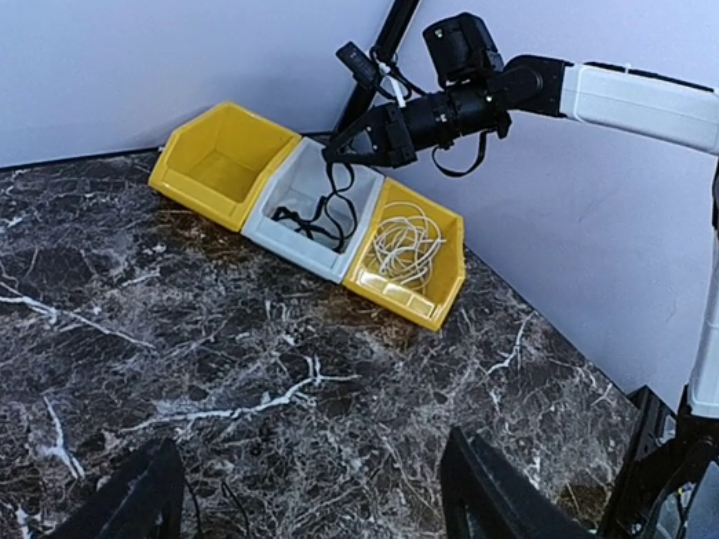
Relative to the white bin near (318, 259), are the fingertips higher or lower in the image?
lower
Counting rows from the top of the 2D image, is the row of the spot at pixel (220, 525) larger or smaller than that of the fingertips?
larger
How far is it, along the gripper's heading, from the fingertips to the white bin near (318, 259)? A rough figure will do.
37 cm
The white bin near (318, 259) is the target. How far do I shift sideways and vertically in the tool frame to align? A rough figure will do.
1 cm to the right; 16 cm down
